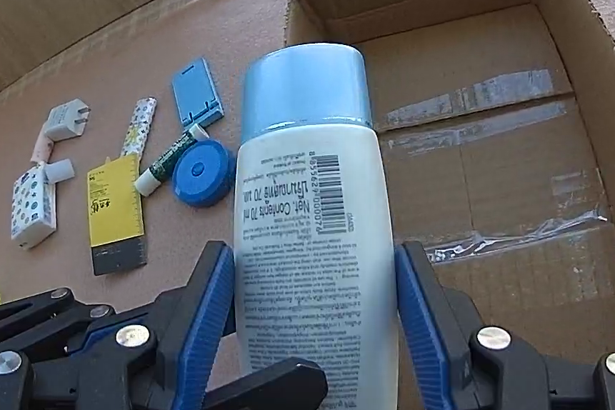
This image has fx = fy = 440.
Say someone nudges the cardboard box located at (x=525, y=167) straight toward the middle of the picture. Would it slide left or right?
Answer: Left.
Suppose the image is cut in two down the middle and only the right piece is saved. Is the blue round tape measure located at (x=203, y=173) in the saved piece?
Answer: No.
